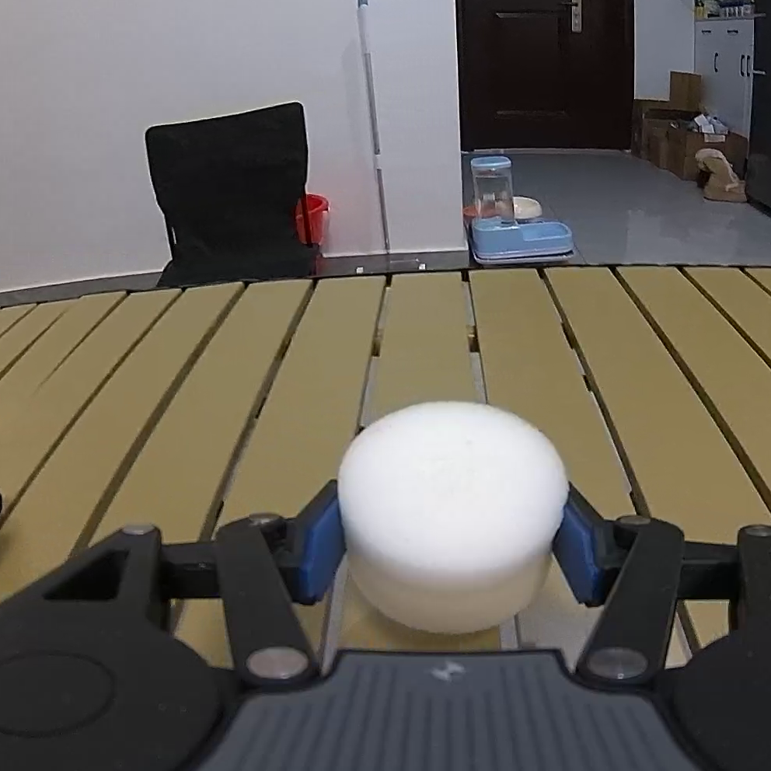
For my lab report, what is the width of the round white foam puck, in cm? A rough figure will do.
5
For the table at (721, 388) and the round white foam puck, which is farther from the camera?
table
